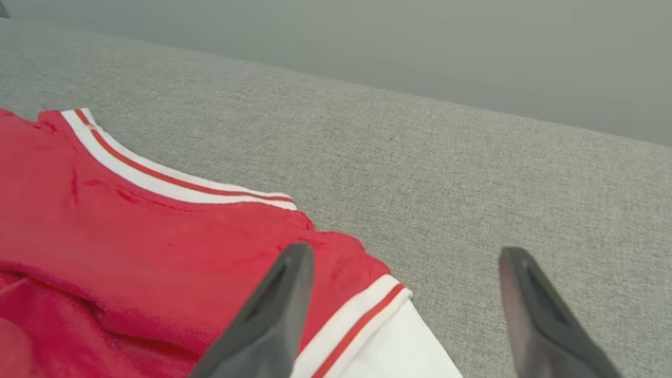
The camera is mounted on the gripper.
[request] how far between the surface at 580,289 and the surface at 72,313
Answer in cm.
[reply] It comes to 23.4 cm.
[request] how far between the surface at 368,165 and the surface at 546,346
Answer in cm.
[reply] It comes to 22.1 cm.
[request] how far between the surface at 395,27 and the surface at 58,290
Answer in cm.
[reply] It comes to 46.2 cm.
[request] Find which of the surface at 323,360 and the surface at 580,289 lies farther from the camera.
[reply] The surface at 580,289 is further.
